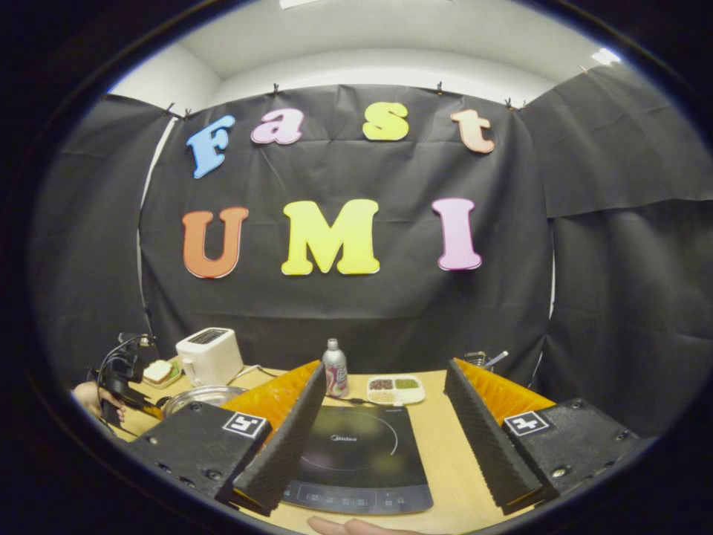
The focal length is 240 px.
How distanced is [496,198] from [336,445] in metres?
1.025

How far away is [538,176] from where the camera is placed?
0.754 meters

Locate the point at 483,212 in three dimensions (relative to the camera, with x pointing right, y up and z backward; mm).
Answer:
(477, 244, -789)

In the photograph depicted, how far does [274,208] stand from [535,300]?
1.124 m

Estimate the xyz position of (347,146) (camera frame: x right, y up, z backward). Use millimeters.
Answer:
(-48, 564, -861)

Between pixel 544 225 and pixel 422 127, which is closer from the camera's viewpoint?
pixel 544 225

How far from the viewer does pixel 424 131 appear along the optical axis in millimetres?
834

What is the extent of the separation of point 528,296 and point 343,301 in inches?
28.85

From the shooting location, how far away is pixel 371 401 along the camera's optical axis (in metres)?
0.535

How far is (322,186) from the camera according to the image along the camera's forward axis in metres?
0.864

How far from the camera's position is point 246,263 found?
846mm

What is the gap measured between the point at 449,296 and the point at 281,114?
1170 mm

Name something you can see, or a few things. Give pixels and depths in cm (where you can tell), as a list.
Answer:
- induction cooktop (357, 460)
- bottle (333, 369): 57.2 cm

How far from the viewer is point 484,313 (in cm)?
79.3

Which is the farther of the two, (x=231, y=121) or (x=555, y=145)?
(x=231, y=121)

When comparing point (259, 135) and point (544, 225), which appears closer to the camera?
point (544, 225)

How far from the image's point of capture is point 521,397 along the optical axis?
3.01 inches

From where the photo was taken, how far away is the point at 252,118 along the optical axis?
83.2cm
